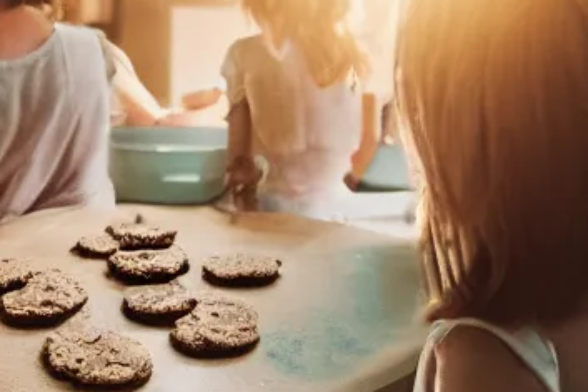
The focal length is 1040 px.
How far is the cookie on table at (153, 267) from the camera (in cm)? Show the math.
Edge pixels: (107, 269), (189, 262)
Real size ~ 7.9 cm
Apparent size = sqrt((189 - 107)**2 + (269 - 262)**2) = 82 px
Distance from the camera = focal length * real size / apparent size = 1040 * 7.9 / 82 = 100.2 cm
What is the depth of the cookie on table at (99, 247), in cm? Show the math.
Edge pixels: (73, 252), (118, 241)
Real size ~ 4.7 cm
Apparent size = sqrt((118 - 73)**2 + (252 - 241)**2) = 46 px
Distance from the camera = focal length * real size / apparent size = 1040 * 4.7 / 46 = 106.3 cm
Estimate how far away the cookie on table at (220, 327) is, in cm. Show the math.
Edge pixels: (169, 333), (260, 333)
Real size ~ 7.3 cm
Apparent size = 260 - 169 = 91 px
Distance from the camera = focal length * real size / apparent size = 1040 * 7.3 / 91 = 83.4 cm
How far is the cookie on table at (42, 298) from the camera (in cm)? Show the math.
Edge pixels: (6, 324), (74, 278)
Real size ~ 7.2 cm
Apparent size = sqrt((74 - 6)**2 + (324 - 278)**2) = 82 px
Distance from the camera = focal length * real size / apparent size = 1040 * 7.2 / 82 = 91.3 cm
